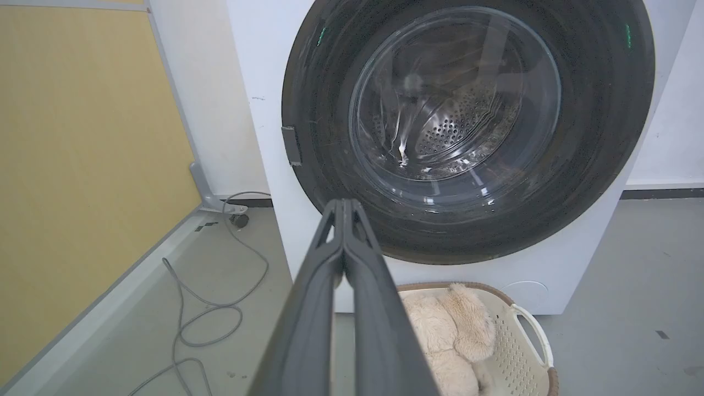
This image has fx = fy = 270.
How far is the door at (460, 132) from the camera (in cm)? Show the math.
Real span ≈ 48.5 cm
Edges: (283, 132), (641, 132)
Span in the image = 641 - 283 = 358 px
Depth = focal length × real span / span in the image = 270 × 48.5 / 358 = 36.6 cm
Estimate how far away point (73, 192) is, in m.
0.64
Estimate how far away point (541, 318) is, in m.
0.63
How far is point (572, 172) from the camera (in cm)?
38.7
